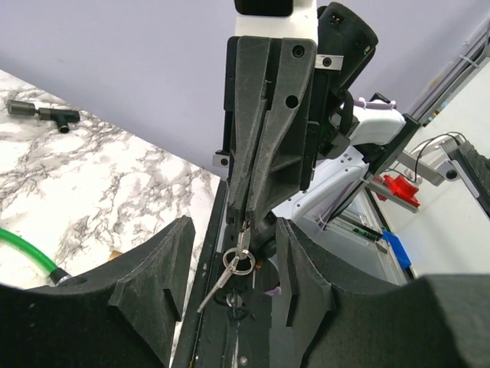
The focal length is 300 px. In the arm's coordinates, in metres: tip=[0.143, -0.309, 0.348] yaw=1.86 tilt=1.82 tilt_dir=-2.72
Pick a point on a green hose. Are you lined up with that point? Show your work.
Green hose: pixel (11, 238)
Going straight down, the gripper lands: below the picture
Gap right in the picture ~ -0.201 m
Gap up in the picture ~ 0.191 m
Picture right, in the arm's axes = (cos(yaw), sin(yaw)) = (cos(1.86), sin(1.86)) = (-0.285, 0.958)
Picture up, in the arm's axes = (-sin(yaw), cos(yaw)) = (-0.958, -0.285)
Move = gap right * picture right + gap up * picture up = -0.201 * (-0.285, 0.958) + 0.191 * (-0.958, -0.285) = (-0.126, -0.247) m
Target = tip + move = (0.143, -0.309) + (-0.126, -0.247) = (0.017, -0.556) m
Distance to move = sqrt((-0.126)**2 + (-0.247)**2) = 0.277 m
Lined up (within 0.02 m)? 0.277 >= 0.02, so no
